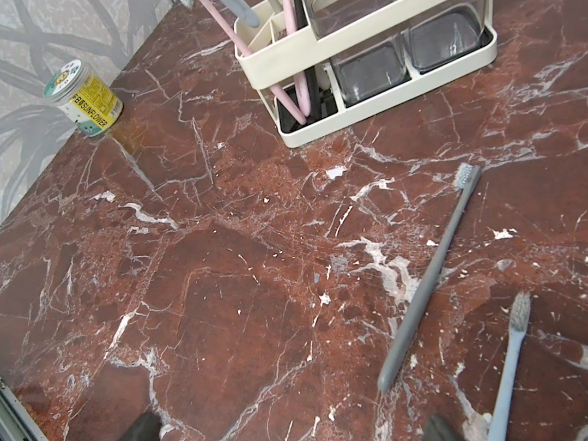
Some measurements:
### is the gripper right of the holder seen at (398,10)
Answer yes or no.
no

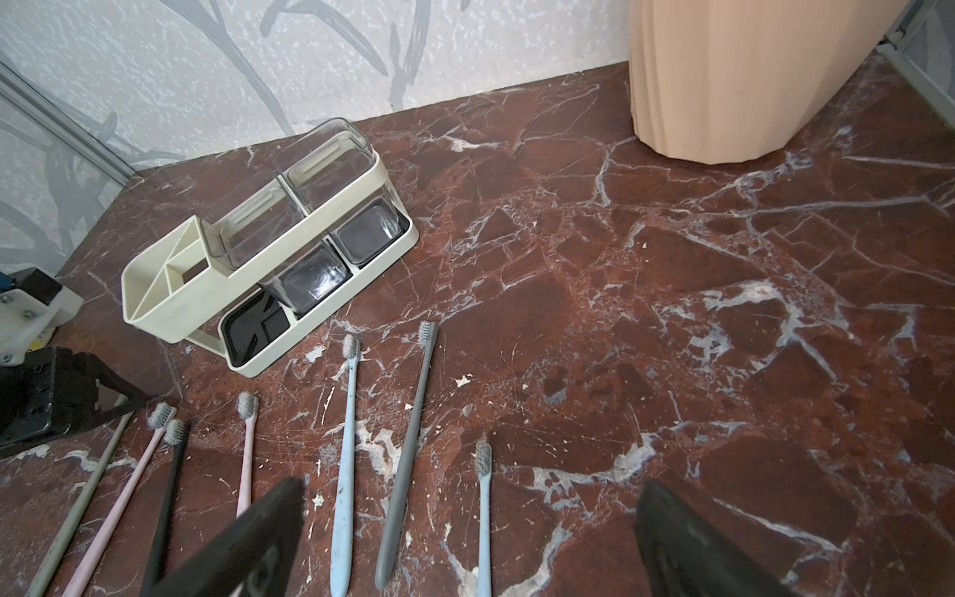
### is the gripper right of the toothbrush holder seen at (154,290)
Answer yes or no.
yes

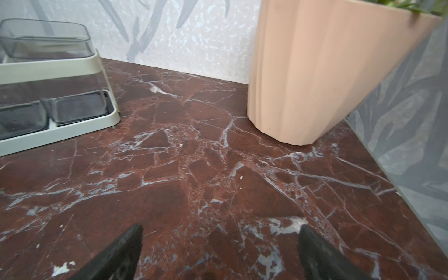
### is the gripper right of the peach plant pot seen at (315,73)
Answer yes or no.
no

